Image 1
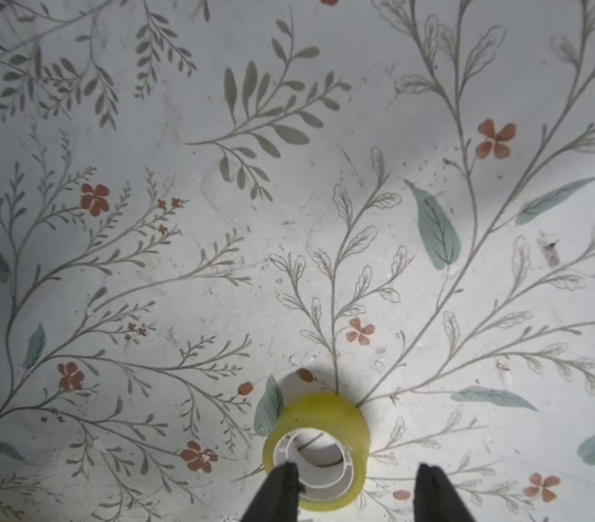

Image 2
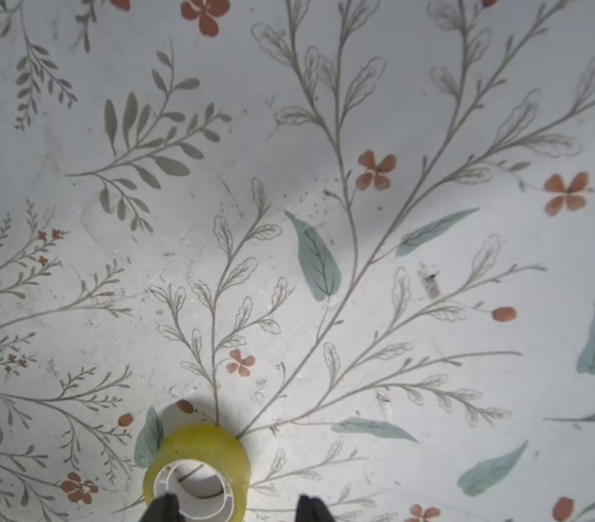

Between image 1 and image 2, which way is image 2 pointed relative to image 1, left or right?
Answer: right
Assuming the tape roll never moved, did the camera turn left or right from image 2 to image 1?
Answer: left
